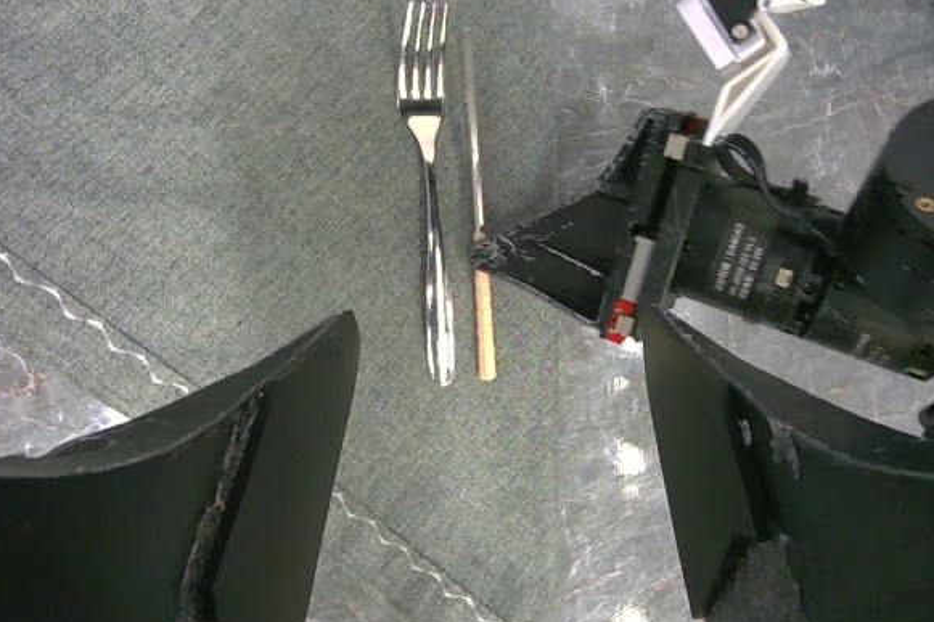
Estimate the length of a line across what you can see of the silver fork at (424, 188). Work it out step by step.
True size ≈ 18.9 cm
Endpoints: (421, 2), (428, 365)
Size in pixels = √((428 - 421)² + (365 - 2)²) = 363 px
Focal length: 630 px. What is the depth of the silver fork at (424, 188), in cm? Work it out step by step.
Depth = focal length × true size / size in pixels = 630 × 18.9 / 363 = 32.8 cm
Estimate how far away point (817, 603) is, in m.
0.071
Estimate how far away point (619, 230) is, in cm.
28.4
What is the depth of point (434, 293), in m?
0.331
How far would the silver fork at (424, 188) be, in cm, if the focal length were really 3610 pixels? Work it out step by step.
Depth = focal length × true size / size in pixels = 3610 × 18.9 / 363 = 188.0 cm
